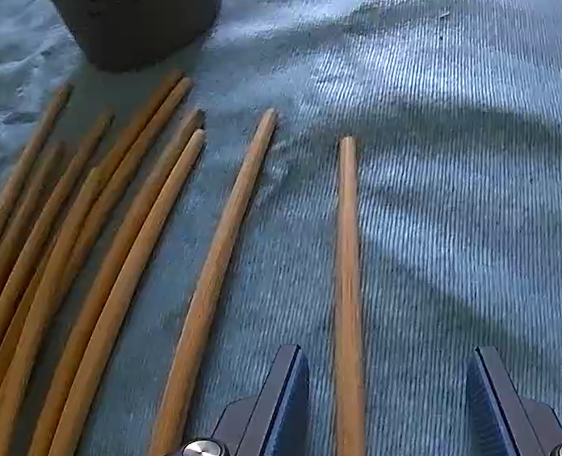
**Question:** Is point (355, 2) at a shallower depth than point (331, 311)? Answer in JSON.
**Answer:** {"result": false}

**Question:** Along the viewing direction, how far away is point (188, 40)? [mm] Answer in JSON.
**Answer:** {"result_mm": 210}

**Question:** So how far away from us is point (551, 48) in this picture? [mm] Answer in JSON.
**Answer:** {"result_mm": 165}

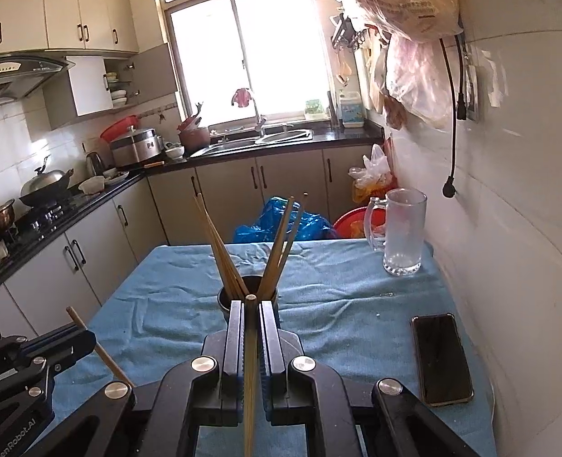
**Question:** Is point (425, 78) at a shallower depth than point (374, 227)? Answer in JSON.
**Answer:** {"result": true}

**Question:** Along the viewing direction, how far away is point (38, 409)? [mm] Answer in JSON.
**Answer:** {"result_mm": 69}

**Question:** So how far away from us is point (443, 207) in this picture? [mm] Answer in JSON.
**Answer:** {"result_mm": 711}

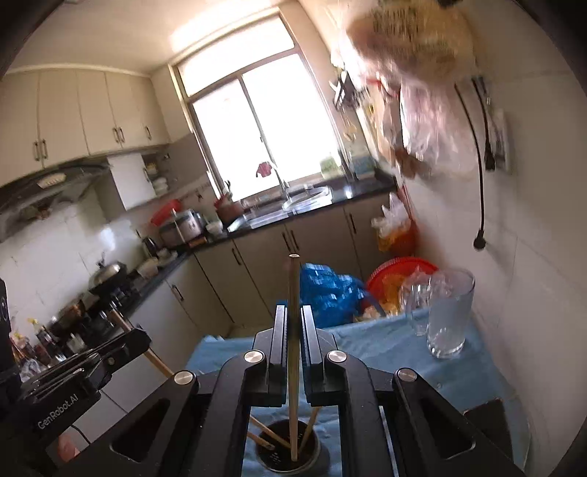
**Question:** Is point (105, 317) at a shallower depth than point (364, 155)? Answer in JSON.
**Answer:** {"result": true}

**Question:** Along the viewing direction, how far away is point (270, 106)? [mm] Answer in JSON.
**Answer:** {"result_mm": 1599}

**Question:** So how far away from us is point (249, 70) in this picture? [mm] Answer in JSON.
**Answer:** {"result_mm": 1456}

